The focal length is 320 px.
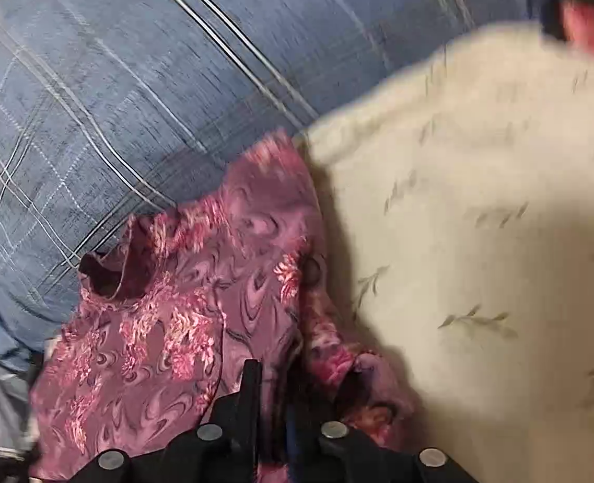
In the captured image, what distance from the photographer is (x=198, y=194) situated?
0.259 m

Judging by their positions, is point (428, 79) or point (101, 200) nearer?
point (428, 79)

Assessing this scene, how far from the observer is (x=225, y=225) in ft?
0.772

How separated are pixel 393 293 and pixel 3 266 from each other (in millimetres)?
501

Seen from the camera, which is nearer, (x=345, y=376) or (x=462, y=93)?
(x=345, y=376)

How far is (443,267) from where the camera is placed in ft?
0.399

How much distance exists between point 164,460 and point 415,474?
6.3 centimetres

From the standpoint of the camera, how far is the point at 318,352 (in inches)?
4.65

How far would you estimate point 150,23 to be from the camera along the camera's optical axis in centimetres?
16.9

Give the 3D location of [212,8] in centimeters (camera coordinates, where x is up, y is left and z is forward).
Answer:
(15.8, 5.0, 16.8)

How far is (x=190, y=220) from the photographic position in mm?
257

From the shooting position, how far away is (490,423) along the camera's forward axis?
3.23 inches

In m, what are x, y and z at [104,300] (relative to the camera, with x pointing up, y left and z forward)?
(-0.054, 0.190, 0.274)

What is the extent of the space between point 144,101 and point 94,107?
48mm

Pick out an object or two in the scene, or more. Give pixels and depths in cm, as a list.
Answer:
- cream cloth [497, 241]: 11.2 cm
- garment [168, 325]: 21.9 cm
- blue plaid bedcover [158, 58]: 18.6 cm

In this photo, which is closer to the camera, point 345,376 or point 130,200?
point 345,376

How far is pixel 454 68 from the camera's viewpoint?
0.165m
